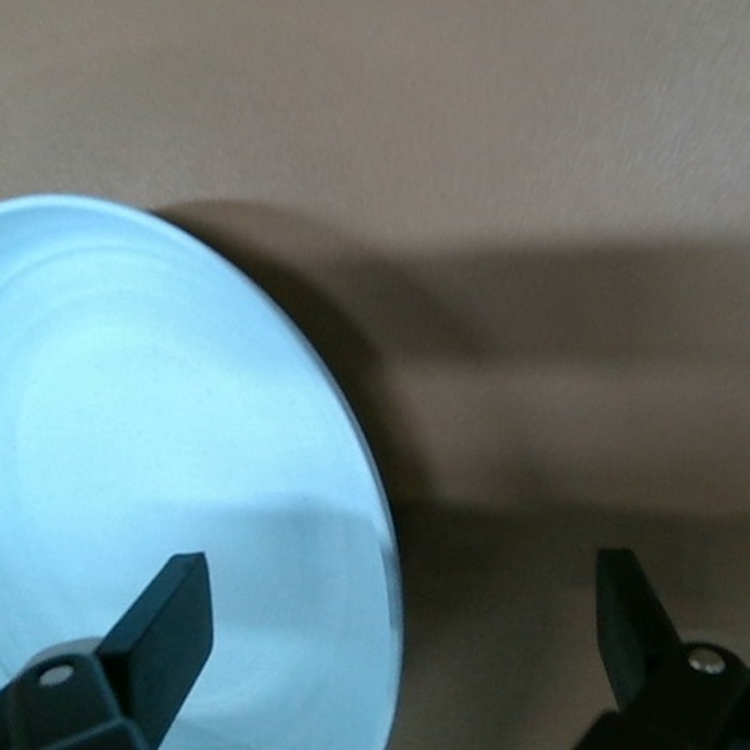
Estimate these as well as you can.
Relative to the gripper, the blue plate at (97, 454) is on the left.
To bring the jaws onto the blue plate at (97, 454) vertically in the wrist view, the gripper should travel 0.6 cm up.
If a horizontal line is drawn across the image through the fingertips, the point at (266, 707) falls below it.
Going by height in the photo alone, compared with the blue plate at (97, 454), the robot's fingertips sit lower.
